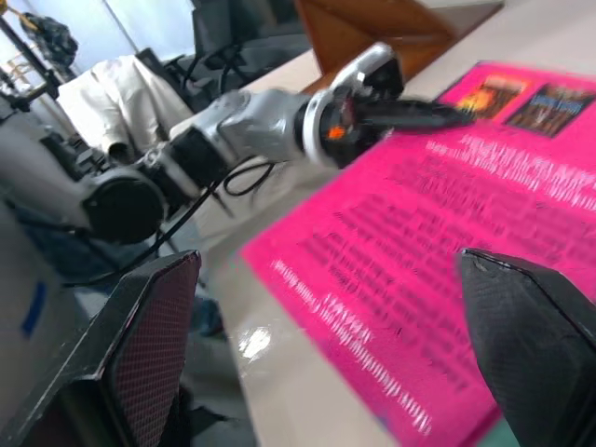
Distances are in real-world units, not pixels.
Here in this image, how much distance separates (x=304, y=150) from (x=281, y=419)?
0.209 m

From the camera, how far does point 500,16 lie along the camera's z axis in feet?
1.637

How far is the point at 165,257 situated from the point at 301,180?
1.085 feet

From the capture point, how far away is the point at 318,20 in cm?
55.9

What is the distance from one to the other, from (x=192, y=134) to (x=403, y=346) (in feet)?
0.943

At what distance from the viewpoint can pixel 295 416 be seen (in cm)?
22.1

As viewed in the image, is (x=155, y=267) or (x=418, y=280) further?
(x=418, y=280)

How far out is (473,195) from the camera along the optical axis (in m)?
0.202

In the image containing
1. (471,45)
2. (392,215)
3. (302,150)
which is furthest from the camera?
(471,45)

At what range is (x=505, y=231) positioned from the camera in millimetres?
179

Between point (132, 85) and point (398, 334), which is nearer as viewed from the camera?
point (398, 334)

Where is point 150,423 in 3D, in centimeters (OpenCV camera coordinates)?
(-2.7, 3.7, 6.7)

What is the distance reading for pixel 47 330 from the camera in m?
0.241

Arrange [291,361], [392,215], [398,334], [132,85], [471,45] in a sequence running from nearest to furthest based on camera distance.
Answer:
[398,334]
[392,215]
[291,361]
[471,45]
[132,85]

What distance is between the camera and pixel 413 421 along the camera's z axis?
133 mm

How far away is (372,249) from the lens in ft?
0.665

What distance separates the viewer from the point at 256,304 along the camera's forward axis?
0.304 metres

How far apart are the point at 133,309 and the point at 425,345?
0.125 m

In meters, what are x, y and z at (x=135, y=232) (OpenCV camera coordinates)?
(-0.145, 0.009, 0.330)

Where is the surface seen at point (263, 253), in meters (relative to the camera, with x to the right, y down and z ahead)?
(-0.020, 0.020, 0.234)

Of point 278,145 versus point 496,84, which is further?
point 278,145

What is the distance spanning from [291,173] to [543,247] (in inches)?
11.71

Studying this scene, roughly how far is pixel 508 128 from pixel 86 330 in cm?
24.3
